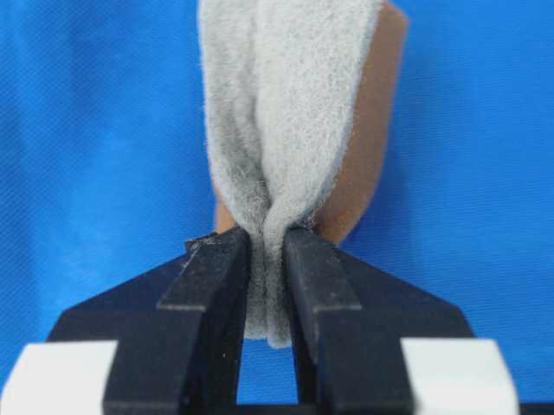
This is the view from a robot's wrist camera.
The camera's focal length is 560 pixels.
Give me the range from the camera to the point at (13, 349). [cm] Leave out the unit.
18.3
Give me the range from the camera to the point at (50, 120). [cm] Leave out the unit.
18.6
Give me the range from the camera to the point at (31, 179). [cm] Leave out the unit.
18.7
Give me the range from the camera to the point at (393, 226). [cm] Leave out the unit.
17.8
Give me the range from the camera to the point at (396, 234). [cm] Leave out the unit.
17.8
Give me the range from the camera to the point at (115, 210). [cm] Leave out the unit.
18.5
